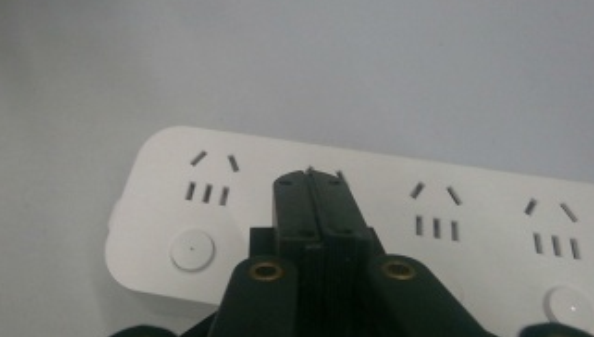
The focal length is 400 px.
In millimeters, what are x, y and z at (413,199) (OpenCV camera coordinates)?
(43, 11, 153)

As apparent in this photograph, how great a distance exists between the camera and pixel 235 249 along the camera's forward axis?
13.7 centimetres

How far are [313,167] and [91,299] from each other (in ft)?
0.339

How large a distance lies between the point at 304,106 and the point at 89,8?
0.145m

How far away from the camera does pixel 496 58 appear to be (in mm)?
239

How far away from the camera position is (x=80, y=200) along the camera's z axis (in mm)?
173

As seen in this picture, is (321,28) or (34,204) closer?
(34,204)

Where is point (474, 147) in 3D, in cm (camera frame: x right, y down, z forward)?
(8.7, -1.0, 20.6)

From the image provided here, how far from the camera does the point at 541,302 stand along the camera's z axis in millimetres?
138

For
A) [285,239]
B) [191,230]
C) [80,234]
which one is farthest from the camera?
[80,234]

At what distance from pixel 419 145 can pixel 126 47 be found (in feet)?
0.547

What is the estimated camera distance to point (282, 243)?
0.076m

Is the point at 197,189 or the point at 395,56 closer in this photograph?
the point at 197,189

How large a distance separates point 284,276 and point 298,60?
0.176 m

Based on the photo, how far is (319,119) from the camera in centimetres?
20.7

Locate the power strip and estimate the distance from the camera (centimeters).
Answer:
[387, 226], 14.7 centimeters

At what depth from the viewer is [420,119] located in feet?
0.697

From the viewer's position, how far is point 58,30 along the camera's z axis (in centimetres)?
22.3
